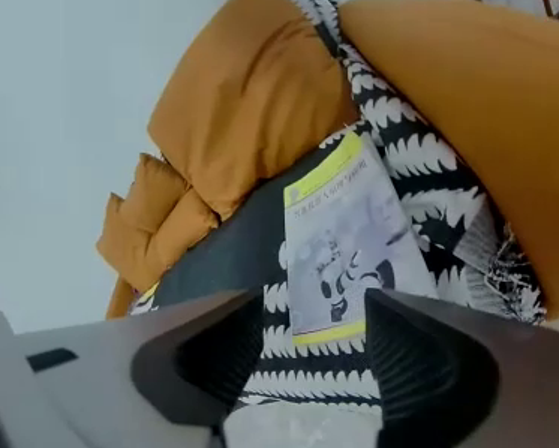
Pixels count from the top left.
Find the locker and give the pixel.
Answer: no locker visible
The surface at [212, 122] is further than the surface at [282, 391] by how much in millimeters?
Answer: 169 mm
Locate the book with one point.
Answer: [337, 241]
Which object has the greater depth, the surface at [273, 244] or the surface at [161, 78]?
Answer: the surface at [161, 78]
